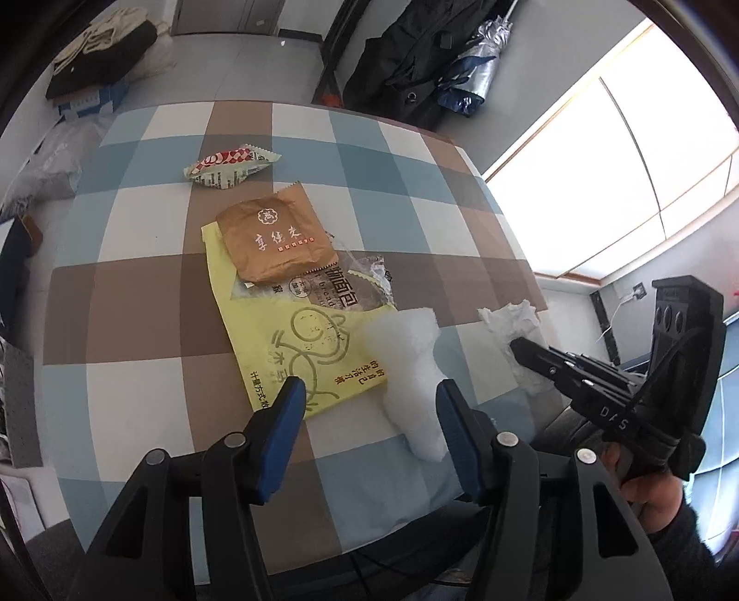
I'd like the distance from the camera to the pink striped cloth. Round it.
Pink striped cloth not found
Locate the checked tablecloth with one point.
(139, 296)
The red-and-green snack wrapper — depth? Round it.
6 inches
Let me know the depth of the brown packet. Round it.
6 inches
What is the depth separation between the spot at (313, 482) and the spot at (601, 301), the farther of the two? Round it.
48 inches
